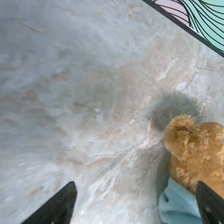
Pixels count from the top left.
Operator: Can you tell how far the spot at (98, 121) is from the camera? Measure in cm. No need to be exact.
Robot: Depth: 18 cm.
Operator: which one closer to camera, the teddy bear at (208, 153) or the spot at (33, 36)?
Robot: The teddy bear at (208, 153), I think.
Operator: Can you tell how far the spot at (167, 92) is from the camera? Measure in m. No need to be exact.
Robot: Somewhere near 0.22 m.
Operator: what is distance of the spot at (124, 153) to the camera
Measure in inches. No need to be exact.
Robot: That's 7 in.
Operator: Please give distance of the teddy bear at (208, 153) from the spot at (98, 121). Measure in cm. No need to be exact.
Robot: Somewhere around 15 cm.
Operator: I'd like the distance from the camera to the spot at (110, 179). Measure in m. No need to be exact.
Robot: Approximately 0.17 m.
